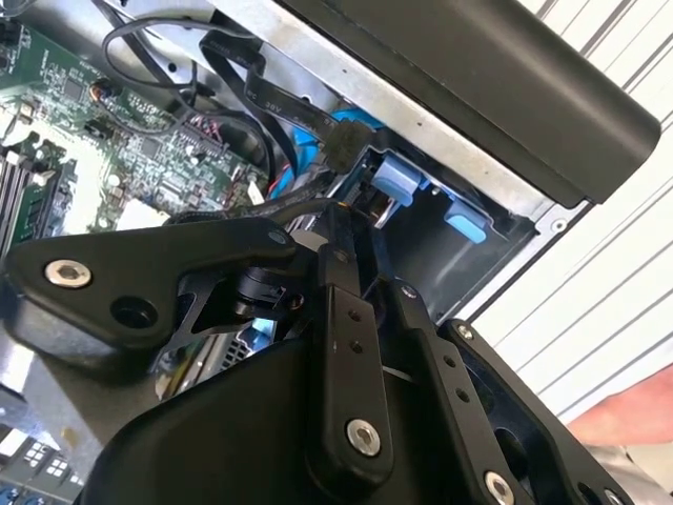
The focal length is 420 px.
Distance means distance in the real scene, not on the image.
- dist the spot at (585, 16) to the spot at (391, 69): 20.0 centimeters.
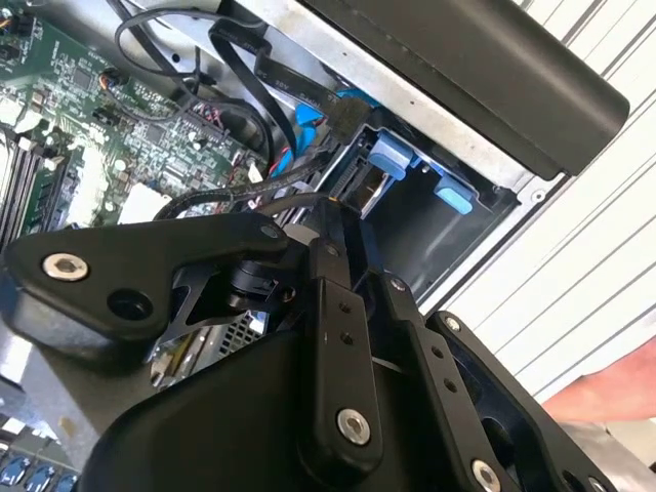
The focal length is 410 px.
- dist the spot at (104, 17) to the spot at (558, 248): 39.2 centimeters.
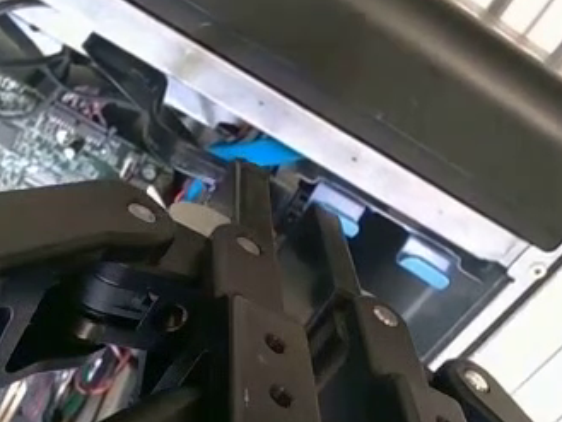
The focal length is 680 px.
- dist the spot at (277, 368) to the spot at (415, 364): 3.5 centimeters.
